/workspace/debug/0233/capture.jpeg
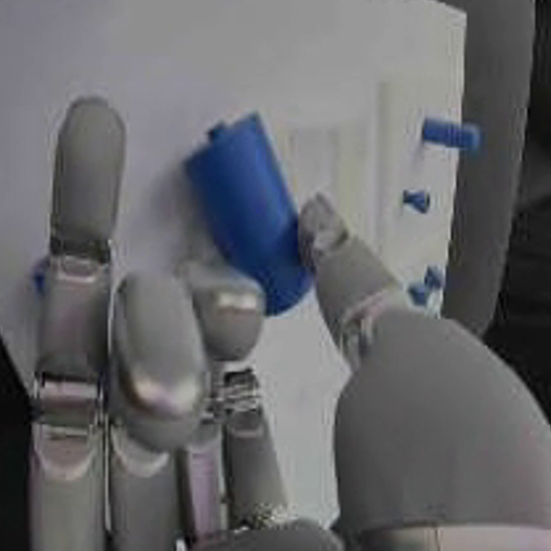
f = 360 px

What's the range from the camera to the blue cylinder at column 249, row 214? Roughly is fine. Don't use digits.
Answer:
Thirteen centimetres
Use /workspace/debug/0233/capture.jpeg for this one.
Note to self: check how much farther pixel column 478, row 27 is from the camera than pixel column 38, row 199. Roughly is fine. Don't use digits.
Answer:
Twenty-one centimetres
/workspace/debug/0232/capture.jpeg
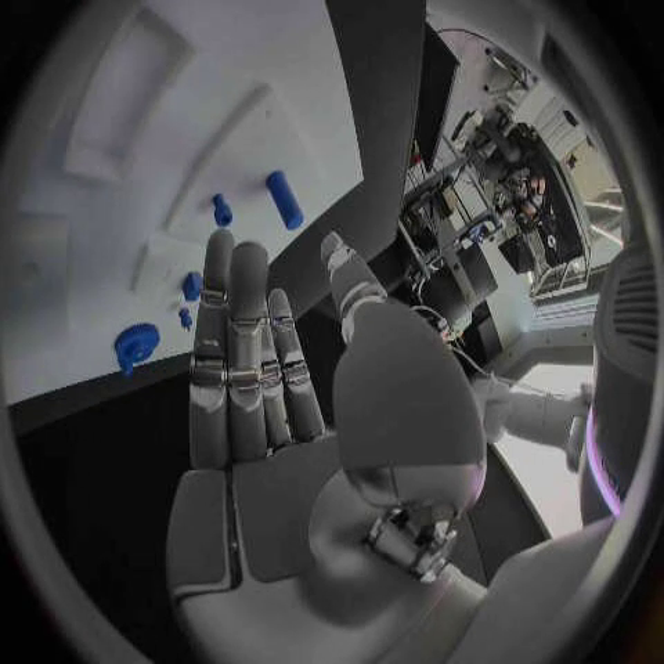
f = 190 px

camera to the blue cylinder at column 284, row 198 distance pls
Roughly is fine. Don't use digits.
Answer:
Thirteen centimetres
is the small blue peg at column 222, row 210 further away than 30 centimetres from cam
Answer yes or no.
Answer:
No
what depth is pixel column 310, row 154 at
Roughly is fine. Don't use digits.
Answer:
Fourteen centimetres
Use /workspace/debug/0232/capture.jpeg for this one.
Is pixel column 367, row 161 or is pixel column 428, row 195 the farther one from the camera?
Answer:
Pixel column 428, row 195
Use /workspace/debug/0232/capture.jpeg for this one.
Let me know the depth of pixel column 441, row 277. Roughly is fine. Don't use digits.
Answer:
One hundred five centimetres
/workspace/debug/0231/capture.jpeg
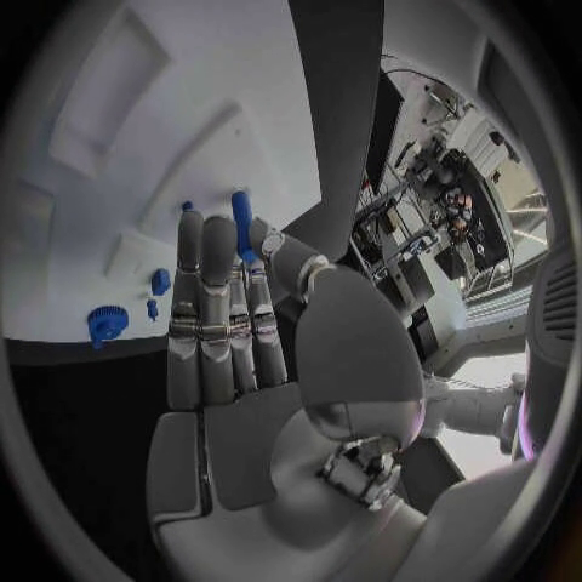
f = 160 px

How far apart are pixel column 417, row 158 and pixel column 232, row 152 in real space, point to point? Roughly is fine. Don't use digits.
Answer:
Two hundred fifty-eight centimetres
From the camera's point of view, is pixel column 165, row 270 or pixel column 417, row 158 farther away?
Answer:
Pixel column 417, row 158
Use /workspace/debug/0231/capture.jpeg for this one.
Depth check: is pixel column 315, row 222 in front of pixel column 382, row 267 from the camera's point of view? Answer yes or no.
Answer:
Yes
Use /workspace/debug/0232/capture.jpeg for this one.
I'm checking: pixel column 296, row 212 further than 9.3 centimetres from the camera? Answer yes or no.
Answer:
Yes
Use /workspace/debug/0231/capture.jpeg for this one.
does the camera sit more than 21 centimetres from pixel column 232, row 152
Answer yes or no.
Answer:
No
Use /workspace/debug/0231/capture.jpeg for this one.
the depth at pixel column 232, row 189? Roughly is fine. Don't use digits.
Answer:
Fourteen centimetres
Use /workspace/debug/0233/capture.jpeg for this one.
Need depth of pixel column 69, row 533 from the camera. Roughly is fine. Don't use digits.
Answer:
Seven centimetres
